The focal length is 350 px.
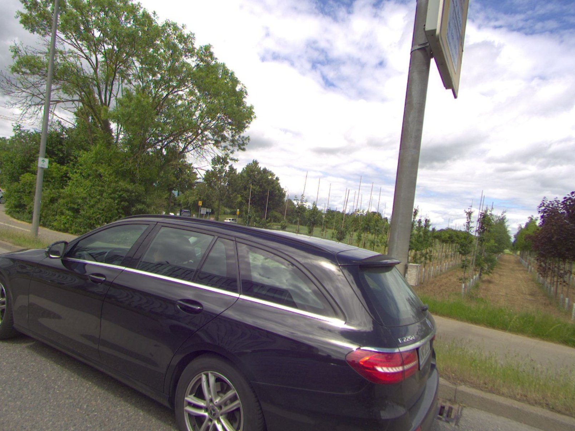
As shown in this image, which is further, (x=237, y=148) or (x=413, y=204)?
(x=237, y=148)

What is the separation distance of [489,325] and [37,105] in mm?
19163

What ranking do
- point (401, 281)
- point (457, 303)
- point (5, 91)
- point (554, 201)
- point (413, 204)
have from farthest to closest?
point (554, 201), point (5, 91), point (457, 303), point (413, 204), point (401, 281)

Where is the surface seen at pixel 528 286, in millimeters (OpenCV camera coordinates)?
(17008, 4864, 25541)

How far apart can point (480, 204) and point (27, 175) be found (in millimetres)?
22895

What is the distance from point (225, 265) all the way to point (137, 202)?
638 inches

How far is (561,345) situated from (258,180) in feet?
171

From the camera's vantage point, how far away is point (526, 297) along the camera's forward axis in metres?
19.5

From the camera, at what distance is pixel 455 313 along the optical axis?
10579 millimetres

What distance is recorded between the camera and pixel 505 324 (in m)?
9.97

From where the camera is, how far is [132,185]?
1787 centimetres

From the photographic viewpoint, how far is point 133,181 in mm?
19501

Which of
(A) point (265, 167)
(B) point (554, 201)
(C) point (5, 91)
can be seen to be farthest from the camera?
(A) point (265, 167)

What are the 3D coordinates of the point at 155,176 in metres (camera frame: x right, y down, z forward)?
(-7.35, -2.10, 19.63)

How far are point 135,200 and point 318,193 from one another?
9537mm

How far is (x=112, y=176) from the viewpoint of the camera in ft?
61.3

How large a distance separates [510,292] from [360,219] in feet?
35.6

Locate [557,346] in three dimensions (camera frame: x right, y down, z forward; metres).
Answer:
(6.78, 3.15, 9.04)

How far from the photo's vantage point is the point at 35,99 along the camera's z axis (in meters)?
16.6

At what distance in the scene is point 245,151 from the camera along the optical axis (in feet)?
87.4

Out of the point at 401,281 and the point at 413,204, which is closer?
the point at 401,281

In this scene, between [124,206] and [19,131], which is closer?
[124,206]

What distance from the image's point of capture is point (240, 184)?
54617 mm
